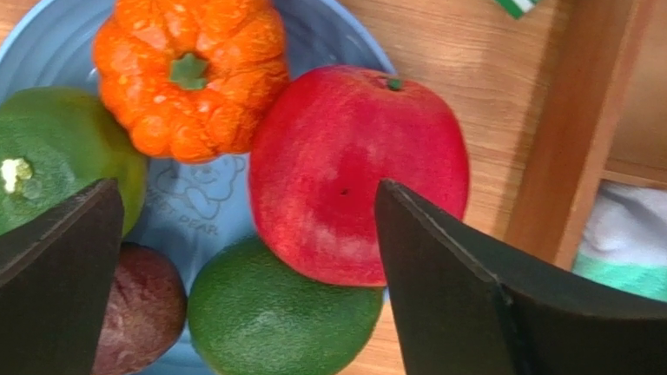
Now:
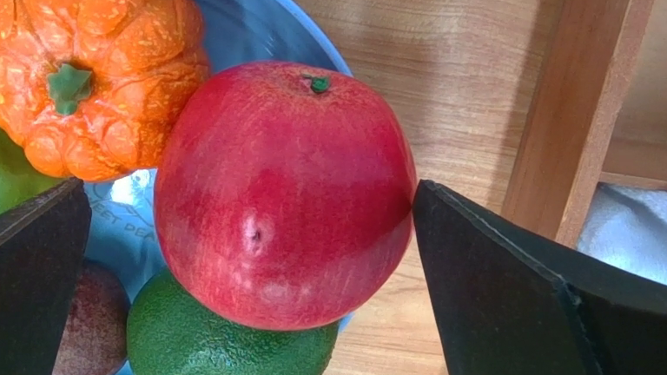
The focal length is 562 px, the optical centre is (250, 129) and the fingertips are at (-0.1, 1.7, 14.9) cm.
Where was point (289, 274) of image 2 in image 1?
[367, 229]
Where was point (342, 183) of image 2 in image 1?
[415, 154]
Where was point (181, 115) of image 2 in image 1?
[275, 104]
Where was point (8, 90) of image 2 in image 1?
[131, 73]
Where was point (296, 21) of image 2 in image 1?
[360, 39]
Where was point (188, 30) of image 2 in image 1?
[284, 38]
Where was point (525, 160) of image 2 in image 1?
[532, 172]
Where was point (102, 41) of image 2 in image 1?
[223, 36]
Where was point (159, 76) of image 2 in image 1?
[264, 70]
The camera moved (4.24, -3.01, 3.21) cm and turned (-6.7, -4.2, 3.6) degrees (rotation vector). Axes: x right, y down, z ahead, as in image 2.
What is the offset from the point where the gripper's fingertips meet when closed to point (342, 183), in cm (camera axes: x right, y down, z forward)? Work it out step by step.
In image 1: (415, 154)
Lens distortion: small
With the camera's turn undone = (415, 154) rotated by (6.7, 4.2, -3.6) degrees = (461, 76)
Shift in x = 461 − 342 = 119 px
Pixels from centre = 461 − 250 = 211 px
Depth = (focal length × move right − pixels from centre × move ahead) ÷ shift = (562 × 4.24 − 211 × 3.21) ÷ 119 = (2382.88 − 677.31) ÷ 119 = 1705.57 ÷ 119 = 14.3 cm
Right of the camera = (x − centre x) × depth ÷ focal length = (342 − 250) × 14.3 ÷ 562 = 2.3 cm
Down from the camera = (y − centre y) × depth ÷ focal length = (183 − 129) × 14.3 ÷ 562 = 1.4 cm
From the fingertips = (right, down, depth) − fingertips = (2.3, 1.4, 14.3) − (-0.1, 1.7, 14.9) = (2.4, -0.3, -0.6) cm
If I closed now, would that point be between the fingertips? maybe
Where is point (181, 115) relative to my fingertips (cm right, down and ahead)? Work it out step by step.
In image 1: (275, 104)
Lens distortion: small
With the camera's turn undone = (275, 104) rotated by (6.7, 4.2, -3.6) degrees = (313, 34)
Shift in x = 313 − 181 = 132 px
Pixels from centre = 313 − 250 = 63 px
Depth = (focal length × move right − pixels from centre × move ahead) ÷ shift = (562 × 4.24 − 63 × 3.21) ÷ 132 = (2382.88 − 202.23) ÷ 132 = 2180.65 ÷ 132 = 16.5 cm
Right of the camera = (x − centre x) × depth ÷ focal length = (181 − 250) × 16.5 ÷ 562 = -2.0 cm
Down from the camera = (y − centre y) × depth ÷ focal length = (115 − 129) × 16.5 ÷ 562 = -0.4 cm
From the fingertips = (right, down, depth) − fingertips = (-2.0, -0.4, 16.5) − (-0.1, 1.7, 14.9) = (-1.9, -2.1, 1.6) cm
If I closed now, would that point be between the fingertips? no
